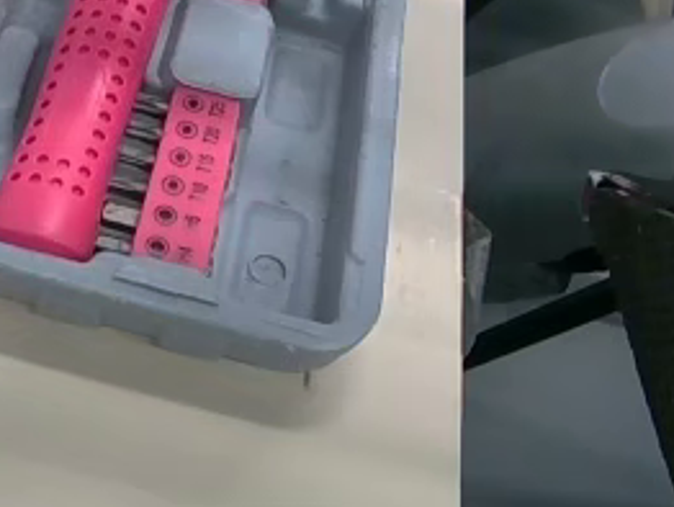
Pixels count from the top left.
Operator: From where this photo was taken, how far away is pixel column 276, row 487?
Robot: Around 20.2 centimeters
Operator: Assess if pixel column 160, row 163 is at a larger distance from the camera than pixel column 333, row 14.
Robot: No
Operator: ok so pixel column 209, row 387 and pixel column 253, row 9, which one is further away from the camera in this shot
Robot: Pixel column 253, row 9
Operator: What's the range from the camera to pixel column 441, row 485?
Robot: Around 21.3 centimeters
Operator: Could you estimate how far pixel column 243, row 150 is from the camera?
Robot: Around 23.5 centimeters
